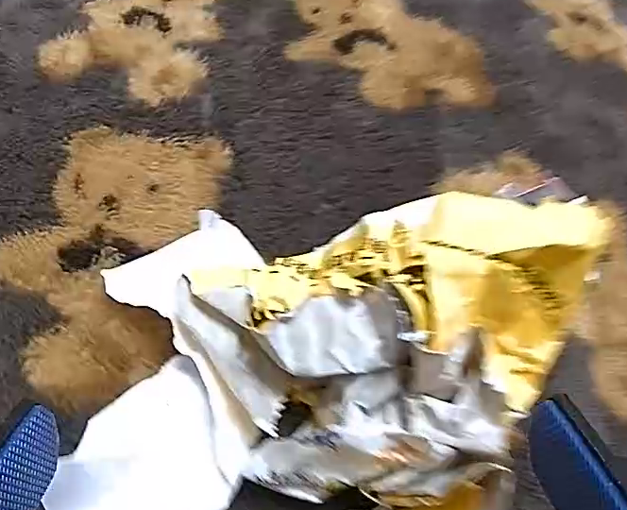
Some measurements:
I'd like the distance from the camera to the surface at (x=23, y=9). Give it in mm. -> Somewhere near 290 mm.
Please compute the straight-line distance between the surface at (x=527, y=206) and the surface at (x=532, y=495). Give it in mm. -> I get 87 mm.
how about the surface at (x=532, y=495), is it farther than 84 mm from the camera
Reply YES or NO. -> YES
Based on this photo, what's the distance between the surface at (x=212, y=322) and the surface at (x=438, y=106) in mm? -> About 166 mm apart.
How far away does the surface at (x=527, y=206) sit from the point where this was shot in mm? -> I'd say 137 mm.
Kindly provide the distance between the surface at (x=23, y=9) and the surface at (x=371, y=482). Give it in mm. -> approx 315 mm
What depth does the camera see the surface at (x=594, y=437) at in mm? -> Around 90 mm.
